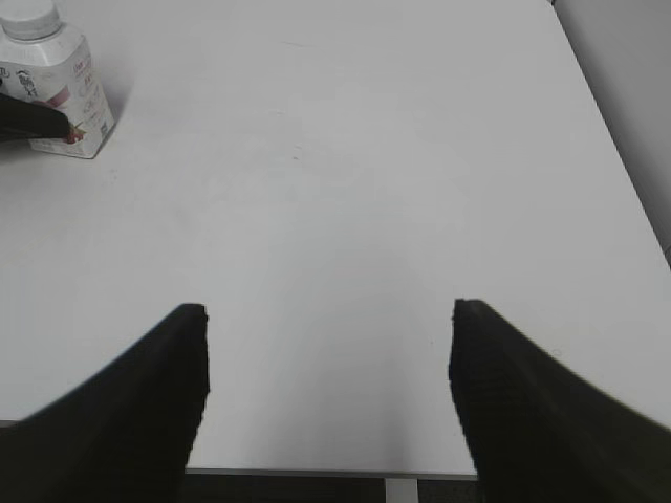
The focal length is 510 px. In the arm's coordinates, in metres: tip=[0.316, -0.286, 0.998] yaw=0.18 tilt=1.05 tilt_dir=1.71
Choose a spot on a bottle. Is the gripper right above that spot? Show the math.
Bottle: pixel (47, 70)
Spot straight below the gripper: (298, 501)
Gap right in the picture ≈ -0.201 m
Gap up in the picture ≈ 0.285 m
Picture right, in the arm's axes = (cos(yaw), sin(yaw)) = (cos(0.18), sin(0.18)) = (0.984, 0.179)
Picture up, in the arm's axes = (-sin(yaw), cos(yaw)) = (-0.179, 0.984)
Move = gap right · picture right + gap up · picture up = -0.201 · (0.984, 0.179) + 0.285 · (-0.179, 0.984) = (-0.249, 0.244) m
Goal = tip + move = (0.316, -0.286) + (-0.249, 0.244) = (0.067, -0.042) m
Distance to move = √((-0.249)² + 0.244²) = 0.349 m
Lined up (within 0.02 m)? 0.349 ≥ 0.02, so no
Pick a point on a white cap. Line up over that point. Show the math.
White cap: pixel (26, 20)
Spot straight below the gripper: (298, 501)
Gap right in the picture ≈ -0.209 m
Gap up in the picture ≈ 0.297 m
Picture right, in the arm's axes = (cos(yaw), sin(yaw)) = (cos(0.18), sin(0.18)) = (0.984, 0.179)
Picture up, in the arm's axes = (-sin(yaw), cos(yaw)) = (-0.179, 0.984)
Move = gap right · picture right + gap up · picture up = -0.209 · (0.984, 0.179) + 0.297 · (-0.179, 0.984) = (-0.259, 0.255) m
Goal = tip + move = (0.316, -0.286) + (-0.259, 0.255) = (0.057, -0.031) m
Distance to move = √((-0.259)² + 0.255²) = 0.363 m
Lined up to begin with (within 0.02 m)? 0.363 ≥ 0.02, so no
